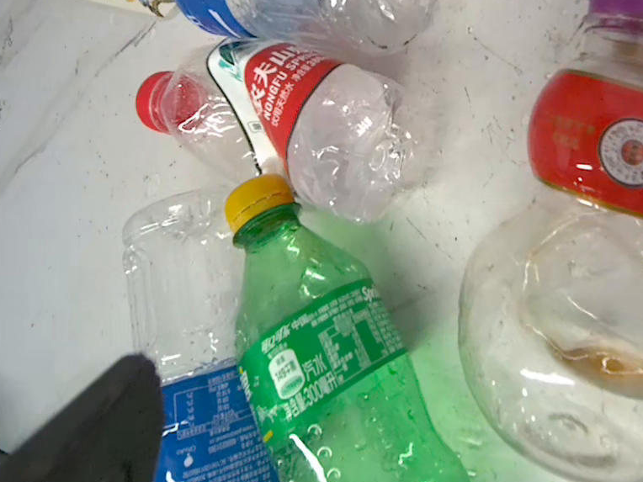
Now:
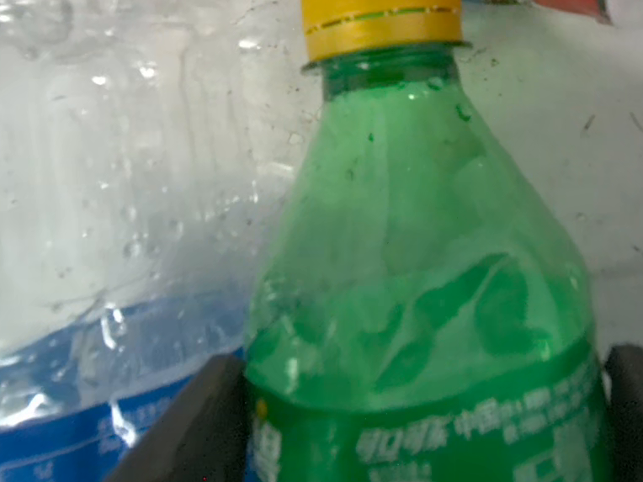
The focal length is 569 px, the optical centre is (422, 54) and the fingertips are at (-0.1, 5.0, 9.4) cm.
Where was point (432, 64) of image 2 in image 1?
[285, 214]
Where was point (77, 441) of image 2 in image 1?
[200, 385]
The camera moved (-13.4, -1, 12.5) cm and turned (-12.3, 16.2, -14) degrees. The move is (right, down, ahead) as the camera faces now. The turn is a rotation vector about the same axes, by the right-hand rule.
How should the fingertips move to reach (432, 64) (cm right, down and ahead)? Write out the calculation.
Same point in image 1: (285, 214)
Lens distortion: small
Corrected for the turn = (285, 214) rotated by (12.3, -16.2, 14) degrees = (81, 38)
Shift in x = 81 - 432 = -351 px
Pixels from centre = 81 - 422 = -341 px
Depth = (focal length * move right - pixels from centre * move ahead) / shift = (569 * (-13.4) - (-341) * 12.5) / (-351) = (-7624.6 - (-4262.5)) / (-351) = -3362.1 / (-351) = 9.6 cm
Right of the camera = (x - centre x) * depth / focal length = (432 - 422) * 9.6 / 569 = 0.2 cm
Down from the camera = (y - centre y) * depth / focal length = (64 - 54) * 9.6 / 569 = 0.2 cm
From the fingertips = (right, down, depth) - fingertips = (0.2, 0.2, 9.6) - (-0.1, 5.0, 9.4) = (0.3, -4.8, 0.2) cm
If I closed now, would that point be between the fingertips? no
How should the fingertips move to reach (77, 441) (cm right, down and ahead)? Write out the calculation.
Same point in image 1: (200, 385)
Lens distortion: small, but non-square pixels can throw off triangulation
Depth by eye ≈ 9.0 cm
Right of the camera ≈ -5.5 cm
Down from the camera ≈ 5.7 cm
From the fingertips = (right, down, depth) - fingertips = (-5.5, 5.7, 9.0) - (-0.1, 5.0, 9.4) = (-5.4, 0.7, -0.4) cm
If I closed now, would that point be between the fingertips? no
